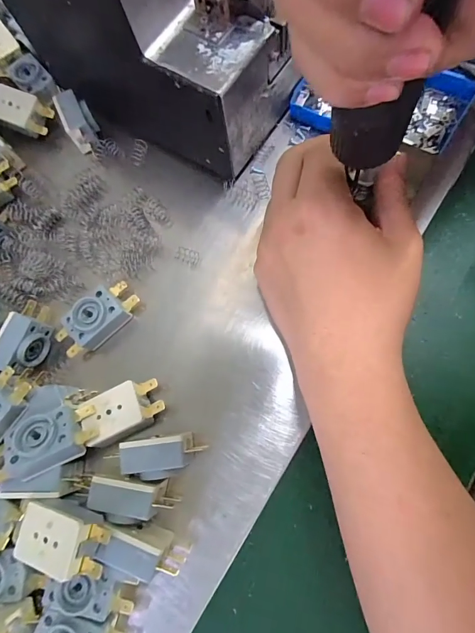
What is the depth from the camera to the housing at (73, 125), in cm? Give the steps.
Opposite edges: (58, 91), (92, 150)
True size parallel to the image plane ≈ 5.3 cm
Size in pixels = √((92 − 58)² + (150 − 91)²) = 68 px
Focal length ≈ 360 px
Distance from the camera = focal length × true size ÷ size in pixels = 360 × 5.3 ÷ 68 = 28.1 cm
